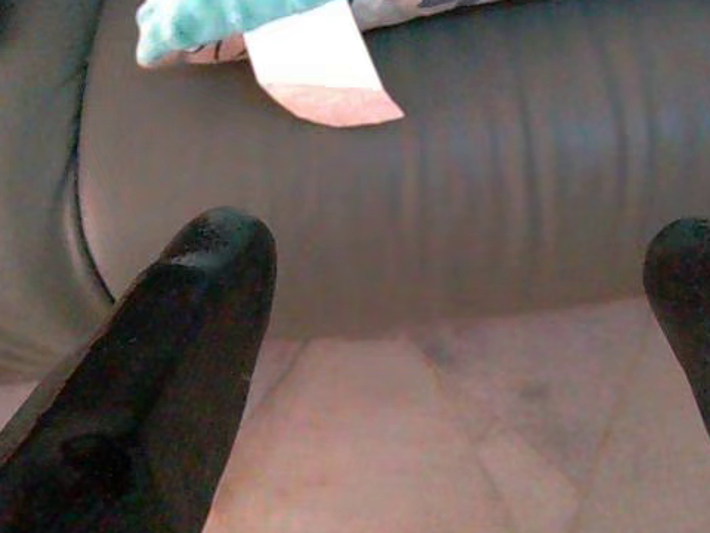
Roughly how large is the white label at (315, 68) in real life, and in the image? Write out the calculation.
Real size ≈ 4.9 cm
Endpoints: (290, 17), (344, 126)
Apparent size = √((344 − 290)² + (126 − 17)²) = 122 px
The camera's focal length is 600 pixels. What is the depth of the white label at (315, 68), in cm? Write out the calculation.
Distance from the camera = focal length × real size ÷ apparent size = 600 × 4.9 ÷ 122 = 24.1 cm
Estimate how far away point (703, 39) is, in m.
0.274
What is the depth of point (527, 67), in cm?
27.1
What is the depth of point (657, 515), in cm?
59.2
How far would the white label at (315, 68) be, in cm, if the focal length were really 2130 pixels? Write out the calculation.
Distance from the camera = focal length × real size ÷ apparent size = 2130 × 4.9 ÷ 122 = 85.5 cm
